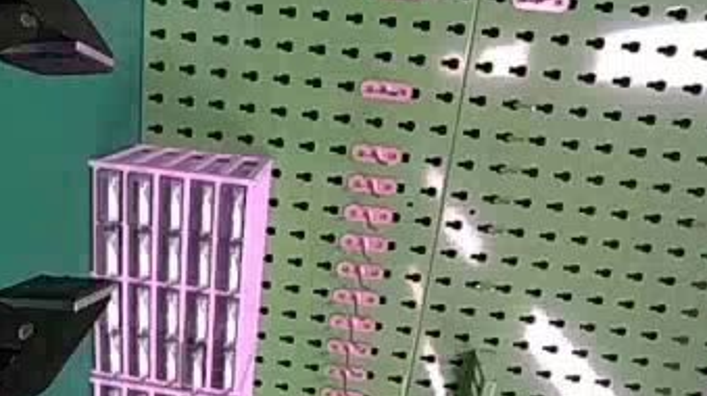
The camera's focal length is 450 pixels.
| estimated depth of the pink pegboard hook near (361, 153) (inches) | 28.1 |
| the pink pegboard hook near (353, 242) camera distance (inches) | 29.3 |
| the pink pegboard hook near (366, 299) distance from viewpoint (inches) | 30.1 |
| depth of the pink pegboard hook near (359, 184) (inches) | 28.4 |
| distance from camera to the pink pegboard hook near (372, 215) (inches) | 28.8 |
